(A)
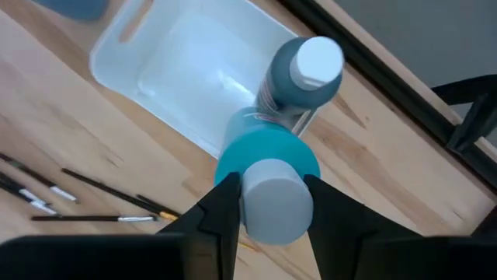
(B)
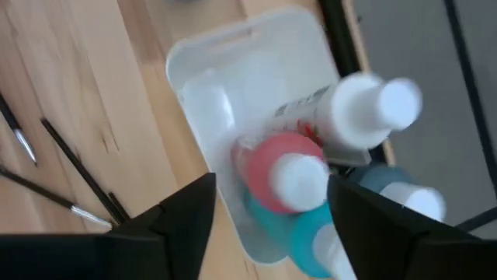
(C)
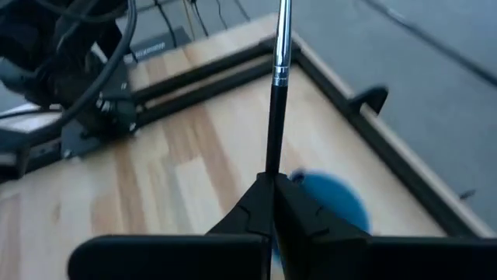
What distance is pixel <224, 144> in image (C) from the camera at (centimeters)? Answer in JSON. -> {"estimate_cm": 39.8}
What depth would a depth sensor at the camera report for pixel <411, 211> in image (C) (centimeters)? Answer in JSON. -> {"estimate_cm": 30.8}
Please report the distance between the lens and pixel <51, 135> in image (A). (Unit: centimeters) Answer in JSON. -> {"estimate_cm": 30.4}
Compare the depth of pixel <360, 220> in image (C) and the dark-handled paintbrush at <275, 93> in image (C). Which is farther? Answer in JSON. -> {"estimate": "pixel <360, 220> in image (C)"}
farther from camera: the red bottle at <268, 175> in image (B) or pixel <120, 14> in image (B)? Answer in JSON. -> {"estimate": "pixel <120, 14> in image (B)"}
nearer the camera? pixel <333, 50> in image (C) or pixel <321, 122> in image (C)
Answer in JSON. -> {"estimate": "pixel <321, 122> in image (C)"}
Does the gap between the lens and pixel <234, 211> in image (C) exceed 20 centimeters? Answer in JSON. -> {"estimate": false}
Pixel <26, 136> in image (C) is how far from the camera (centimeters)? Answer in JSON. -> {"estimate_cm": 22.8}
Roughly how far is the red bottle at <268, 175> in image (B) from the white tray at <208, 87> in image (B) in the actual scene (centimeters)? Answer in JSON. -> {"estimate_cm": 15.8}
